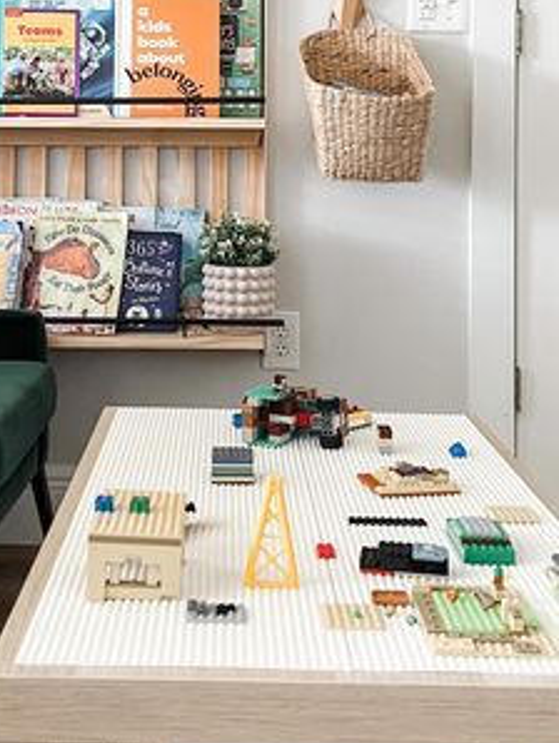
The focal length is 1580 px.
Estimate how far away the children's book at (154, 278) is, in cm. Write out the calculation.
Opposite edges: (154, 230), (148, 328)
Actual span ≈ 21.6 cm
Span in the image = √((154 - 148)² + (328 - 230)²) = 98 px
Depth = focal length · actual span / span in the image = 1580 · 21.6 / 98 = 348.2 cm
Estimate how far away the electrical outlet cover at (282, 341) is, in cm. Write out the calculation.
Opposite edges: (283, 311), (282, 371)
Actual span ≈ 13.6 cm
Span in the image = √((283 - 282)² + (371 - 311)²) = 60 px
Depth = focal length · actual span / span in the image = 1580 · 13.6 / 60 = 358.1 cm
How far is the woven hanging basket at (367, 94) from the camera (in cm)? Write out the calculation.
Opposite edges: (366, 24), (366, 183)
Actual span ≈ 33.5 cm
Span in the image = 183 - 24 = 159 px
Depth = focal length · actual span / span in the image = 1580 · 33.5 / 159 = 332.9 cm
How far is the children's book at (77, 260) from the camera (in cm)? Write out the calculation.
Opposite edges: (83, 207), (83, 328)
Actual span ≈ 26.5 cm
Span in the image = 328 - 207 = 121 px
Depth = focal length · actual span / span in the image = 1580 · 26.5 / 121 = 346.0 cm
